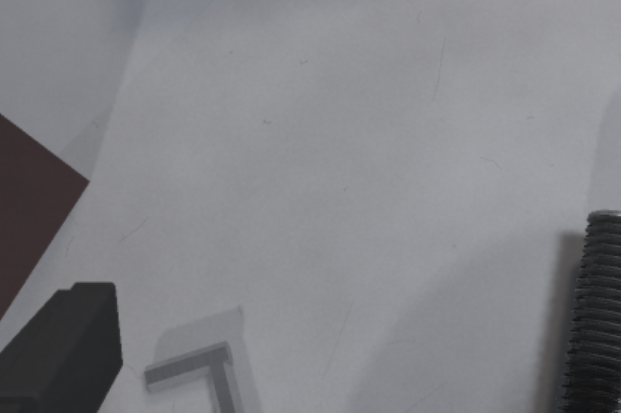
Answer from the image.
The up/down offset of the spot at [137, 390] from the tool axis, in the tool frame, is 54 millimeters down.
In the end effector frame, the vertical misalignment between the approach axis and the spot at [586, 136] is 4 millimeters up.
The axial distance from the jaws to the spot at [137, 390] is 67 millimeters.
